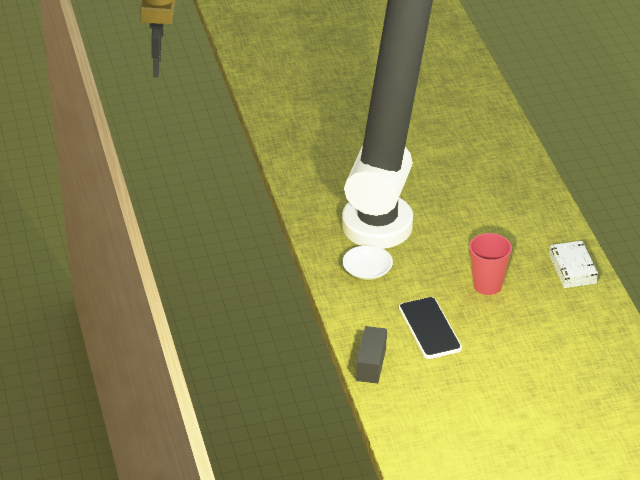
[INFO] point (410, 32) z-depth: 11 ft
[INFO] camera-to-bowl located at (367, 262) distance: 12 ft
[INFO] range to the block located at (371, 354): 11 ft
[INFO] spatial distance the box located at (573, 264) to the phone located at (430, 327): 1 ft
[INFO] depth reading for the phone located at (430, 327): 11 ft
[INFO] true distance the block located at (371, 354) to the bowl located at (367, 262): 1 ft
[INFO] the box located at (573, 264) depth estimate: 12 ft
